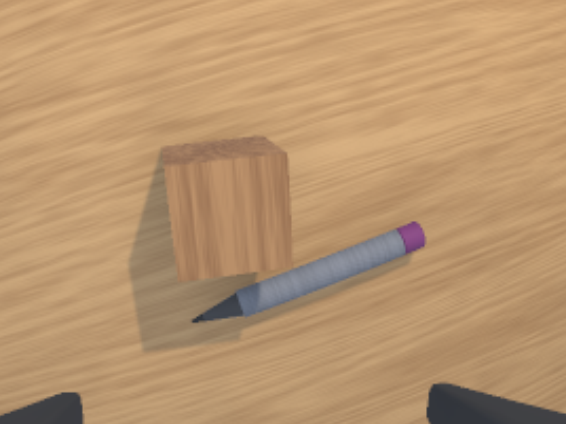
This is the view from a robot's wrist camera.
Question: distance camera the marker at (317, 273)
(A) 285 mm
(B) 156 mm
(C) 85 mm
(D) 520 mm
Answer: (A)

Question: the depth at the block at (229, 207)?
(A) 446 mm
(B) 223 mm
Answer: (B)

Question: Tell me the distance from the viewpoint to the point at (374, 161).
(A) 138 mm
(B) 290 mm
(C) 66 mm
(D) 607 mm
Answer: (B)

